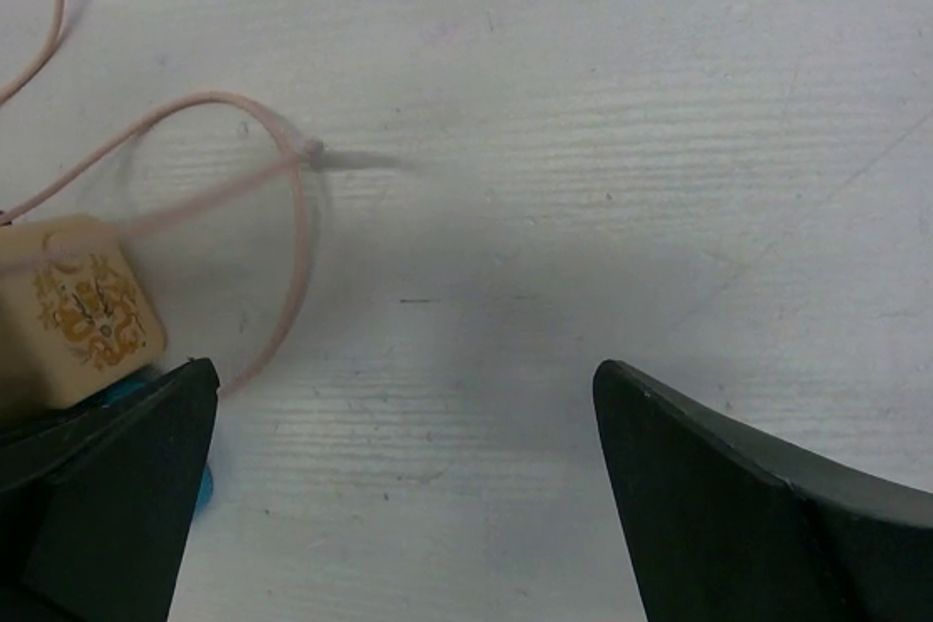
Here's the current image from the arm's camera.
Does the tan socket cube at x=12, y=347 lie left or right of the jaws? left
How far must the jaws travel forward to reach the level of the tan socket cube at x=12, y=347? roughly 2.7 cm
